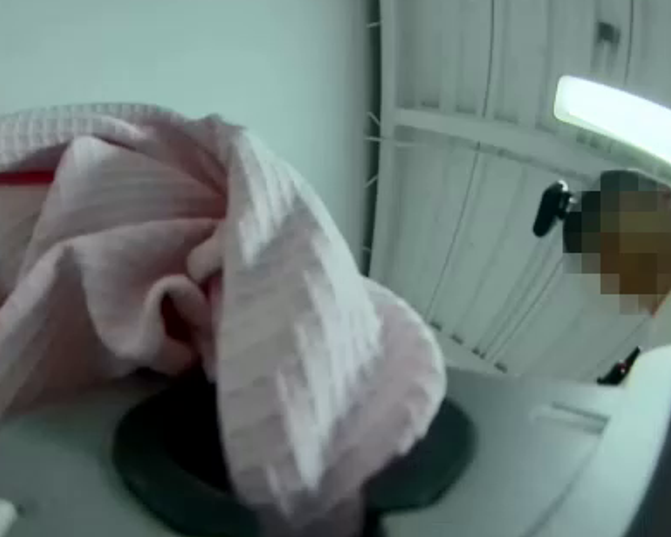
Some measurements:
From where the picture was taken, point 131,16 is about 0.49 m away.
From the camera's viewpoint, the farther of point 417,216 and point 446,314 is point 446,314.
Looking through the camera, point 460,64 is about 1.35 m away.
